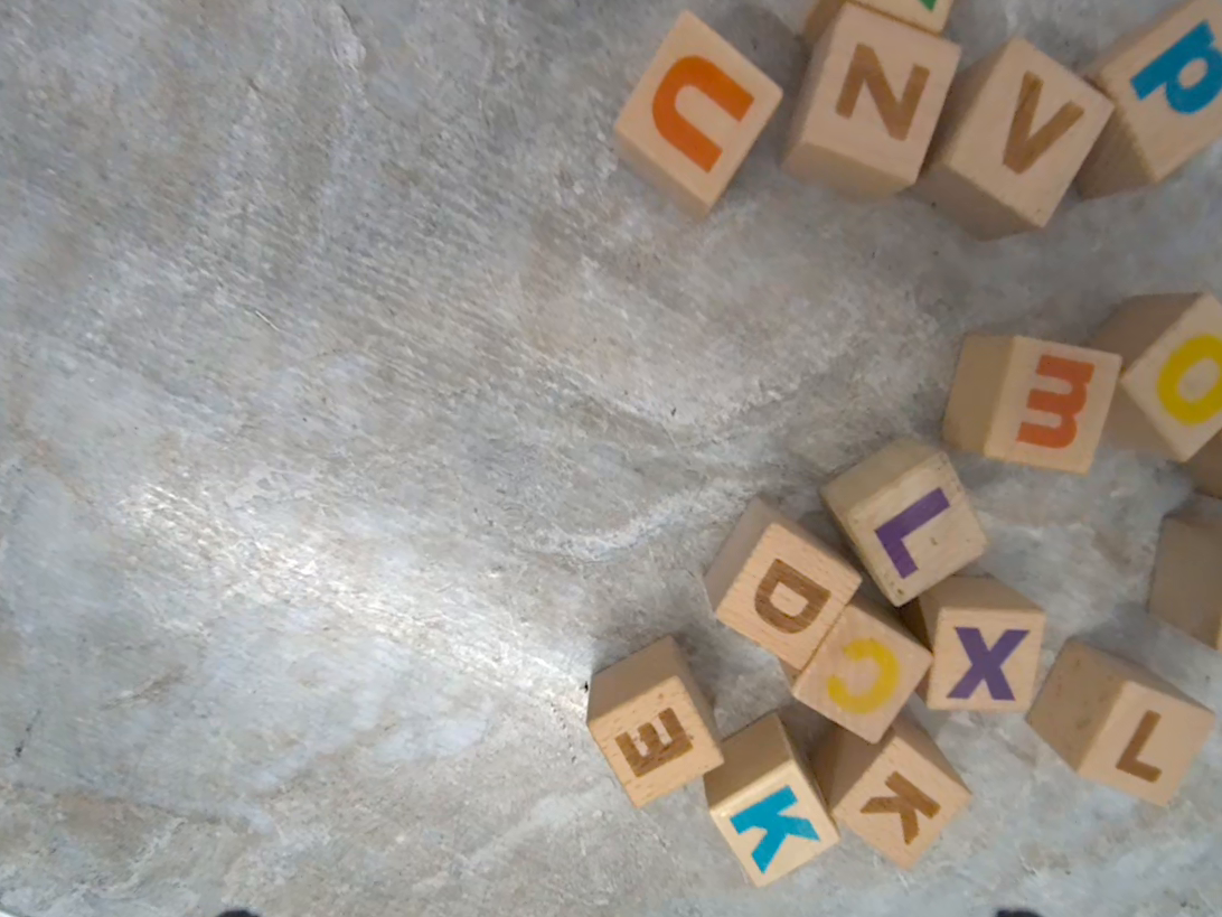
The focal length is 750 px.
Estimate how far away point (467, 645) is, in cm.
23.9
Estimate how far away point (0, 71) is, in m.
0.20
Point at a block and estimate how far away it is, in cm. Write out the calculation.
Pixel: (698, 109)
Edges: (641, 80), (748, 153)
Apparent span = √((748 − 641)² + (153 − 80)²) = 130 px
Physical span ≈ 3.0 cm
Depth = focal length × physical span / apparent span = 750 × 3.0 / 130 = 17.3 cm
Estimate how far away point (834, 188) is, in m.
0.21
